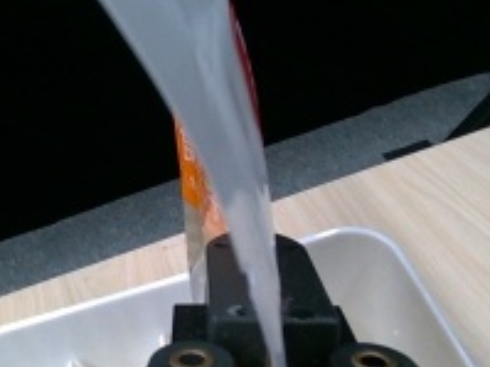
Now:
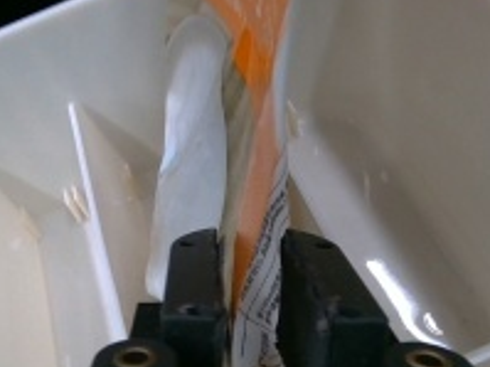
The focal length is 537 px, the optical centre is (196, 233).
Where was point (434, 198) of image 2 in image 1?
out of view
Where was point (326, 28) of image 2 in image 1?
[339, 293]
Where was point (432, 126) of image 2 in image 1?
out of view
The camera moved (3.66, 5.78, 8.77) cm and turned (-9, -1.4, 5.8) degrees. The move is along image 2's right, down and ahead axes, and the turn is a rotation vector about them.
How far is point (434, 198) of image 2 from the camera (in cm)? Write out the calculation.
In image 1: out of view, so can't triangulate
Depth ≈ 19.6 cm
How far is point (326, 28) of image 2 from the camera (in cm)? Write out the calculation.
In image 1: (339, 293)
Lens distortion: small
Without the rotation = (339, 293) rotated by (9, 1.4, -5.8) degrees = (354, 193)
Parallax in y = 193 - 28 = 165 px
Pixels from centre = 193 - 233 = -40 px
Depth = (focal length × move down - pixels from centre × move ahead) / parallax = (537 × 5.78 - (-40) × 8.77) / 165 = (3103.86 - (-350.8)) / 165 = 3454.66 / 165 = 20.9 cm
